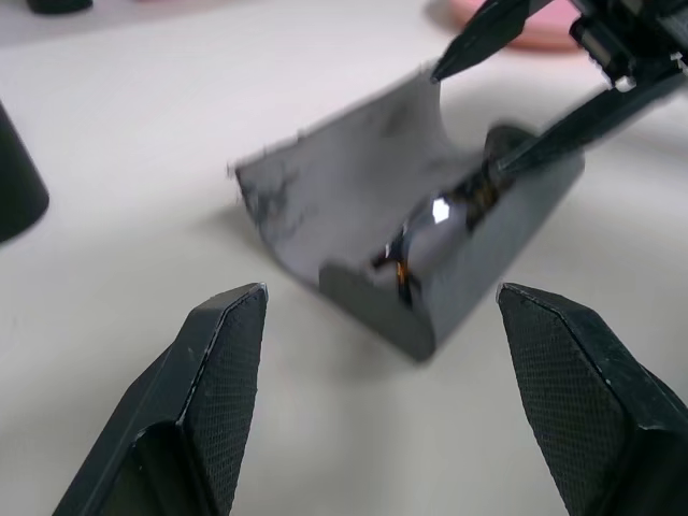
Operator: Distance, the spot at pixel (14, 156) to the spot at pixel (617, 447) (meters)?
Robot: 0.259 meters
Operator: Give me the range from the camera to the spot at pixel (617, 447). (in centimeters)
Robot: That's 6.0 centimeters.
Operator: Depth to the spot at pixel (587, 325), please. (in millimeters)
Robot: About 73 millimeters.
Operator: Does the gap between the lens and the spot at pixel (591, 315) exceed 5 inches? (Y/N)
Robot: N
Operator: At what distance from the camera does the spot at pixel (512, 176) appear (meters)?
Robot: About 0.183 meters from the camera.
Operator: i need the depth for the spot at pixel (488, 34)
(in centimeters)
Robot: Roughly 19.9 centimeters.
